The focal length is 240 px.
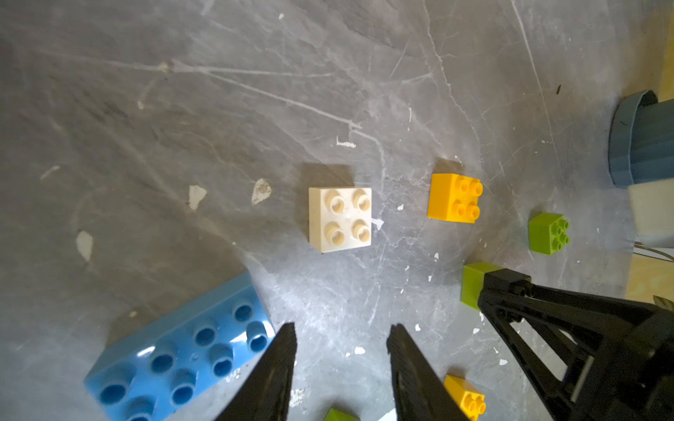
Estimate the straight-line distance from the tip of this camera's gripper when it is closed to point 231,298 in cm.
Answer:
5.0

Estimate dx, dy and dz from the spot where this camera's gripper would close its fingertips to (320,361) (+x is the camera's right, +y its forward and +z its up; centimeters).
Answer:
(-1.1, 5.4, -4.3)

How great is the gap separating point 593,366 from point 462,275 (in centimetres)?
9.2

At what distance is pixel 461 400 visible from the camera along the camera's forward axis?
0.635ft

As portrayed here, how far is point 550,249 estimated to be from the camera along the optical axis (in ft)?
0.783

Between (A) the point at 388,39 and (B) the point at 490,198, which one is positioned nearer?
(A) the point at 388,39

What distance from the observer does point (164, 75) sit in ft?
0.332

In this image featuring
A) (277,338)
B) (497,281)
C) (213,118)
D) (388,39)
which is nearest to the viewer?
(277,338)

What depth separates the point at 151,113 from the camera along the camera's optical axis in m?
0.100

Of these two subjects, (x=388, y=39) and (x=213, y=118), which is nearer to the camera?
(x=213, y=118)

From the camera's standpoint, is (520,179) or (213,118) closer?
(213,118)

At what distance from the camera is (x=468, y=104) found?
0.629 ft

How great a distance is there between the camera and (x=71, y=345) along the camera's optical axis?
0.096m

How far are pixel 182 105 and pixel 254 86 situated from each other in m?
0.034

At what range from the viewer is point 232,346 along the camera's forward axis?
0.106 m

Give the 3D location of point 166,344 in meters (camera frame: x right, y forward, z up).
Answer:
(-0.070, 0.095, -0.053)

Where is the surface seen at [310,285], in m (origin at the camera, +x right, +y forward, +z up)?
(-0.016, 0.142, -0.045)

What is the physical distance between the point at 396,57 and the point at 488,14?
10.9 centimetres

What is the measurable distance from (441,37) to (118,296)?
0.786 ft

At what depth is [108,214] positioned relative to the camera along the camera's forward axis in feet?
0.319

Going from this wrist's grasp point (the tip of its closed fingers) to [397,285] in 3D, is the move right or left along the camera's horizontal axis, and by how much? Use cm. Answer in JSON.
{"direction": "right", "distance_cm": 4.3}

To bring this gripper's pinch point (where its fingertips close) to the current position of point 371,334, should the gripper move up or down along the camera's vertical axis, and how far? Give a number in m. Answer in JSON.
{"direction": "down", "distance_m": 0.035}

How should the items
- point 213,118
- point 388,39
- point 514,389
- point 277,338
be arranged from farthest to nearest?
point 514,389 → point 388,39 → point 213,118 → point 277,338

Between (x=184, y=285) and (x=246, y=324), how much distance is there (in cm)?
3.5

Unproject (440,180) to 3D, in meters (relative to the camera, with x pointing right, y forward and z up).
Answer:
(0.075, 0.173, 0.017)

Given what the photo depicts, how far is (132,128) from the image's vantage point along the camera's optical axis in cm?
9.8

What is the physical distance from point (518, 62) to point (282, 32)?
0.730 ft
